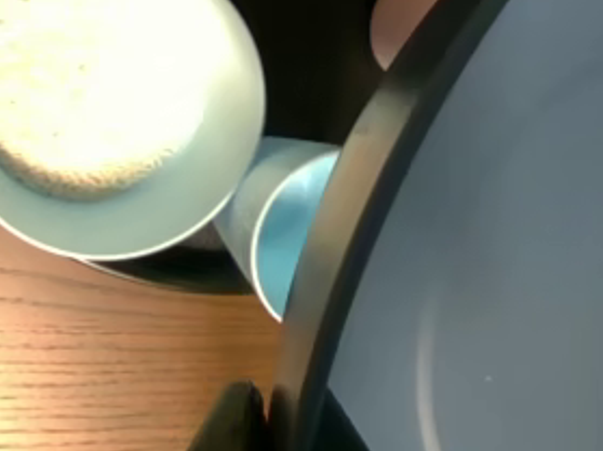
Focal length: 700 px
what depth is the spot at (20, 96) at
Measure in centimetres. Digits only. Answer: 28
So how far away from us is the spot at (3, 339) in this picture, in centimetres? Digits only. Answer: 32
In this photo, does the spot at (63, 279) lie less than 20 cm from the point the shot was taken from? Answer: No.
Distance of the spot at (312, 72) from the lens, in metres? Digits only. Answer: 0.34
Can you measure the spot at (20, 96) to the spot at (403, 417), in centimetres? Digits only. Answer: 22
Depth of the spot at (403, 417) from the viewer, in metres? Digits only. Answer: 0.12
